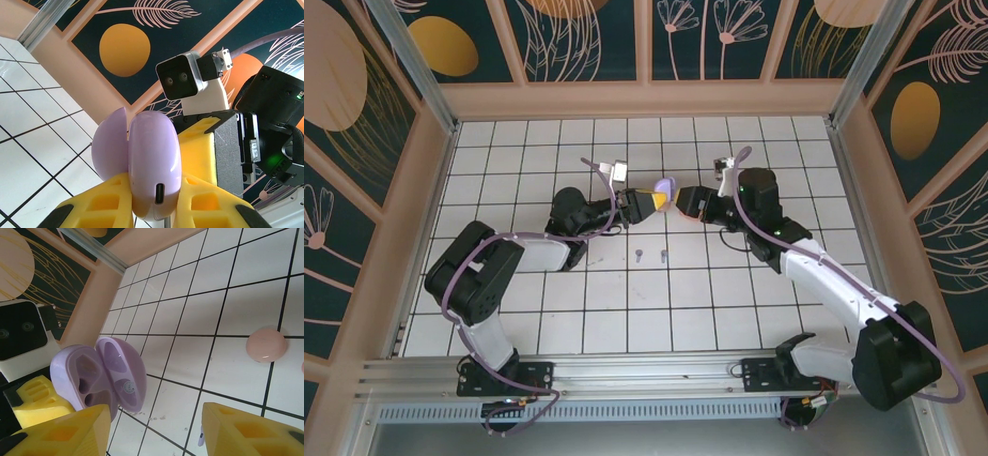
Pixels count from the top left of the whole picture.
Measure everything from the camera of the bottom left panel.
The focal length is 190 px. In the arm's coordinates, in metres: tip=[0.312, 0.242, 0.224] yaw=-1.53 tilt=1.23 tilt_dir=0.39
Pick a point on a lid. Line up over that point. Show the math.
Lid: pixel (122, 373)
Where the gripper would land: (285, 448)
Error right in the image ~ -0.013 m
Error up in the image ~ 0.023 m
Image right, in the arm's axes = (cos(yaw), sin(yaw)) = (cos(-1.53), sin(-1.53)) = (0.041, -0.999)
Image up, in the arm's axes = (-sin(yaw), cos(yaw)) = (0.999, 0.041)
Move = error right * image right + error up * image up = -0.013 * (0.041, -0.999) + 0.023 * (0.999, 0.041) = (0.022, 0.014) m
Target = tip + move = (0.312, 0.242) + (0.022, 0.014) = (0.334, 0.256) m
Distance to move = sqrt(0.022**2 + 0.014**2) = 0.026 m
Lined up to begin with (within 0.02 m)? 0.026 >= 0.02, so no
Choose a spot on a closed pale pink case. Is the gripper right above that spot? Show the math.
Closed pale pink case: pixel (265, 344)
Where the gripper would land: (285, 448)
Error right in the image ~ 0.029 m (measured parallel to the ground, though from here the point appears left of the landing spot)
Error up in the image ~ 0.119 m
Image right, in the arm's axes = (cos(yaw), sin(yaw)) = (cos(-1.53), sin(-1.53)) = (0.041, -0.999)
Image up, in the arm's axes = (-sin(yaw), cos(yaw)) = (0.999, 0.041)
Move = error right * image right + error up * image up = 0.029 * (0.041, -0.999) + 0.119 * (0.999, 0.041) = (0.120, -0.024) m
Target = tip + move = (0.312, 0.242) + (0.120, -0.024) = (0.432, 0.218) m
Distance to move = sqrt(0.120**2 + (-0.024)**2) = 0.122 m
Lined up (within 0.02 m)? 0.122 >= 0.02, so no
